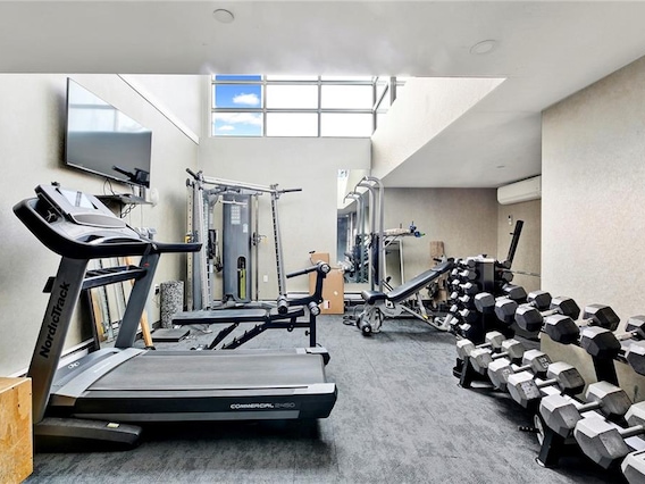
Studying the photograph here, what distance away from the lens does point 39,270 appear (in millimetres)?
2471

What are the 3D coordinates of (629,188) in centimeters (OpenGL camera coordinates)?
(173, 31, -186)

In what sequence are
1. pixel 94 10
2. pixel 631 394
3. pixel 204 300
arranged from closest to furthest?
pixel 94 10 < pixel 631 394 < pixel 204 300

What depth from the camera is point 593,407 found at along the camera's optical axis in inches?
61.2

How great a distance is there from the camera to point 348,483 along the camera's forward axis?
5.00ft

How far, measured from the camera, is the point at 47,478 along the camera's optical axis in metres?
1.51

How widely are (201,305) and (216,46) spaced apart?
3.53 metres

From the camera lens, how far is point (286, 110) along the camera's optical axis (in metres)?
6.20

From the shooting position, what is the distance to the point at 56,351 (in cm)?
164

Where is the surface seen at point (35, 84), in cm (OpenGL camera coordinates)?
(-222, 122, -241)

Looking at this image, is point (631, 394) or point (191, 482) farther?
point (631, 394)

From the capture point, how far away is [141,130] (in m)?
3.58

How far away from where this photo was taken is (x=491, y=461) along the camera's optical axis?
5.60 ft

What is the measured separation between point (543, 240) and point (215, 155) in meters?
5.12

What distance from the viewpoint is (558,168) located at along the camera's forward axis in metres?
2.42

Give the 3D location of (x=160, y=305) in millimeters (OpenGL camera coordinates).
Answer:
(-2223, -864, -4323)

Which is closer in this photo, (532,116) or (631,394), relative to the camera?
(631,394)

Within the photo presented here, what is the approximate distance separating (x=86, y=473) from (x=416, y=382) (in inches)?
88.1

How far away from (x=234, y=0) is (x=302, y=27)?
34 centimetres

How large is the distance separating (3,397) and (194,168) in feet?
15.6

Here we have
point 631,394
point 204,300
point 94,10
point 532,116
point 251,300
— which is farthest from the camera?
point 251,300

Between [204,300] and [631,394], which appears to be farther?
[204,300]

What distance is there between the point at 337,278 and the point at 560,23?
4215mm
